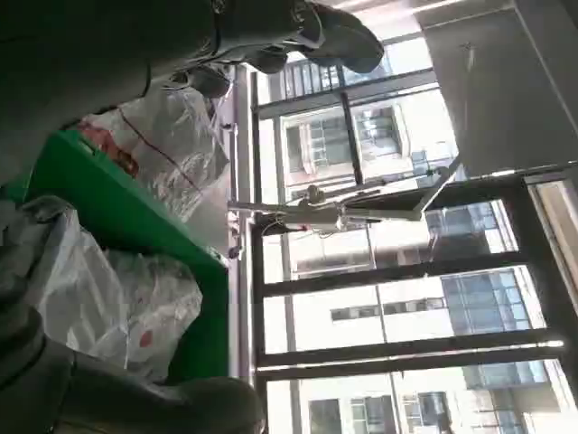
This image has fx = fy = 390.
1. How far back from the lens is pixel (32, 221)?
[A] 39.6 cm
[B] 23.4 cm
B
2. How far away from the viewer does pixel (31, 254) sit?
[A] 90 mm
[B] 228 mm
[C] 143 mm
B
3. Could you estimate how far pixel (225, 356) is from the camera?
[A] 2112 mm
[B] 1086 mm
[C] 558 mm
C
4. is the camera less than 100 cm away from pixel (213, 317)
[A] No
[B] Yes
B
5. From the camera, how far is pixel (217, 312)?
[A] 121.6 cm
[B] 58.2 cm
B
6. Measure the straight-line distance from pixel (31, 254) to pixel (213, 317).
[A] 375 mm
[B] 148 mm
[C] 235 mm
A
